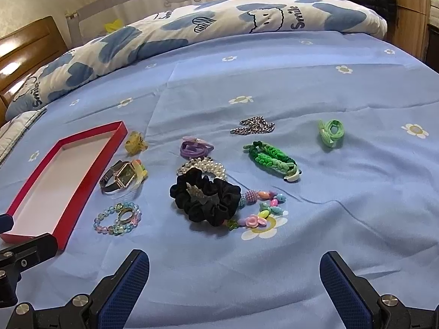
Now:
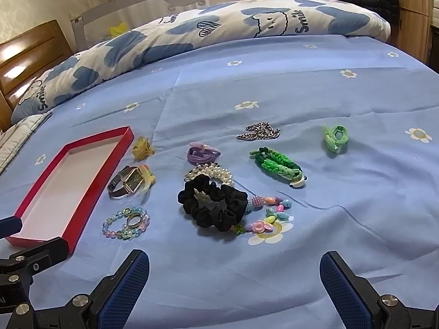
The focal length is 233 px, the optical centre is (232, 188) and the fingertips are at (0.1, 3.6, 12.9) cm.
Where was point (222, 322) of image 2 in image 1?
[216, 319]
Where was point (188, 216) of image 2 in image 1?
[180, 210]
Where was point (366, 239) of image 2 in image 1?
[363, 235]
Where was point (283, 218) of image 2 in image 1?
[277, 212]
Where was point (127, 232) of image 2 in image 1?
[118, 227]
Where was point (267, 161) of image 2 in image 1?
[261, 155]
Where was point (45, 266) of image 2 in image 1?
[33, 262]
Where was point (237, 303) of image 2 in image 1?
[231, 300]
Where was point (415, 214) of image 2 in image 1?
[413, 210]
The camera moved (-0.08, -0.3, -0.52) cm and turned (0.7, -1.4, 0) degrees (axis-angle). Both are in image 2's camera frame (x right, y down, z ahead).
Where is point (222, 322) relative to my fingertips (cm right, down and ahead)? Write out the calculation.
Match in image 1: (216, 319)
Lens distortion: too large to triangulate
Estimated depth ≈ 17.4 cm
Right of the camera ≈ -0.9 cm
Down from the camera ≈ 11.4 cm
From the fingertips = (right, down, depth) - fingertips = (-0.9, 11.4, 17.4) - (0.1, 3.6, 12.9) = (-1.0, 7.8, 4.5) cm
Between the fingers? no
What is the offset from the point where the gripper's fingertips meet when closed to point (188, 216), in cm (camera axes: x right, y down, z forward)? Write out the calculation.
Match in image 1: (180, 210)
Lens distortion: small
Corrected for the turn = (180, 210) rotated by (-0.7, 1.4, 0) degrees = (186, 213)
Disparity in y = 213 - 216 = -3 px, too small to triangulate
Estimated depth ≈ 27.4 cm
Right of the camera ≈ -5.4 cm
Down from the camera ≈ 3.3 cm
From the fingertips = (right, down, depth) - fingertips = (-5.4, 3.3, 27.4) - (0.1, 3.6, 12.9) = (-5.5, -0.3, 14.5) cm
Between the fingers? no
